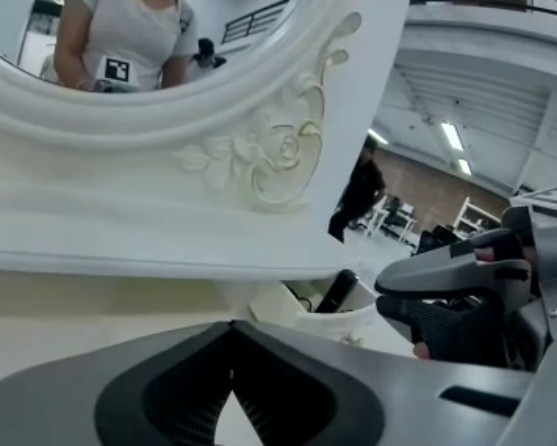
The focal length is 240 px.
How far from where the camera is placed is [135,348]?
74mm

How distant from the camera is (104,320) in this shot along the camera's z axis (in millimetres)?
177

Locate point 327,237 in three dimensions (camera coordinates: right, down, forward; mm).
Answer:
(78, 22, 379)

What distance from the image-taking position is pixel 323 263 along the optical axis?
27.4cm

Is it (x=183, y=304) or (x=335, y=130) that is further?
(x=335, y=130)

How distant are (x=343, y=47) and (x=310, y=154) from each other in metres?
0.161

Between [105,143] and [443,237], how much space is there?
3.395 metres

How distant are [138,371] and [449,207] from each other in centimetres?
523.1

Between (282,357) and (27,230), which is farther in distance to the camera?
(27,230)

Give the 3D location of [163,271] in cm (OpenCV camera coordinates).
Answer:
(-8.1, 3.6, 15.6)

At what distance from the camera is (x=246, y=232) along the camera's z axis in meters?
0.272

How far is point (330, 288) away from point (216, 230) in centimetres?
15.3

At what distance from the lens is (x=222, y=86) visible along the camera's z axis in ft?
0.692

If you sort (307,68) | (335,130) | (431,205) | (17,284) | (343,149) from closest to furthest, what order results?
1. (17,284)
2. (307,68)
3. (335,130)
4. (343,149)
5. (431,205)

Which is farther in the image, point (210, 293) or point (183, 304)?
point (210, 293)

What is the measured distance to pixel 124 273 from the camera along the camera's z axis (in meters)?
0.138

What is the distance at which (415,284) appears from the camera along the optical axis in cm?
16.1

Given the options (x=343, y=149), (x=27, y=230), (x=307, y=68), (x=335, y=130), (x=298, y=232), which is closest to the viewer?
(x=27, y=230)

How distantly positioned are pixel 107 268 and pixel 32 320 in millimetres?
109

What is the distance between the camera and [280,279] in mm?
226

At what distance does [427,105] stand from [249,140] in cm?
413.8

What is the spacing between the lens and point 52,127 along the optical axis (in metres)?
0.133

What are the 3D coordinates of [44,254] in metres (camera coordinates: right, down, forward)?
(-0.140, 0.023, 0.102)
